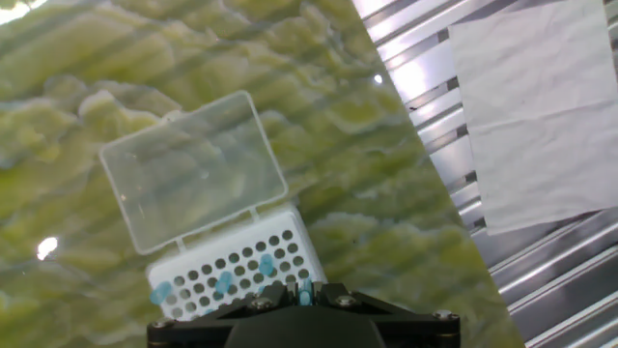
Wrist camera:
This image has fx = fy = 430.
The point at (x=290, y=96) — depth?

36.4 centimeters

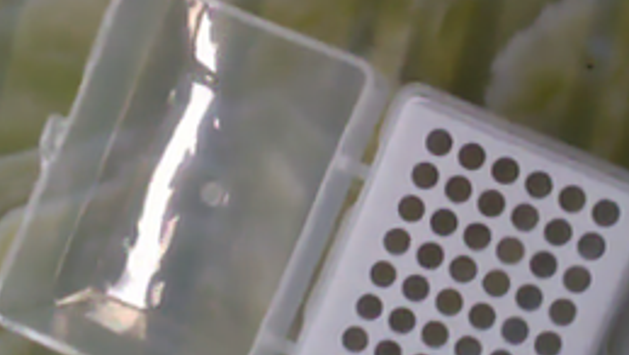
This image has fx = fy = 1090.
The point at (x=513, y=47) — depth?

36.5 centimeters

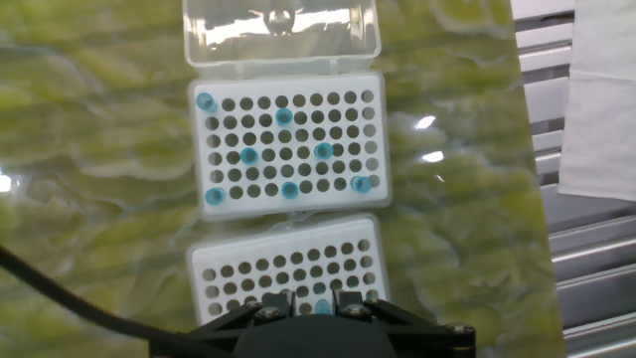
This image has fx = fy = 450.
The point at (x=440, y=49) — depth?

33.2 centimeters

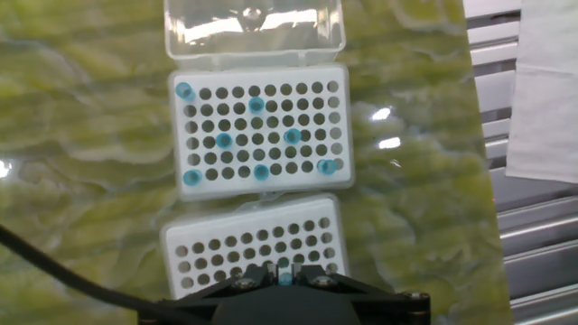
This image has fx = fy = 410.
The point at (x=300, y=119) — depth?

27.3 centimeters

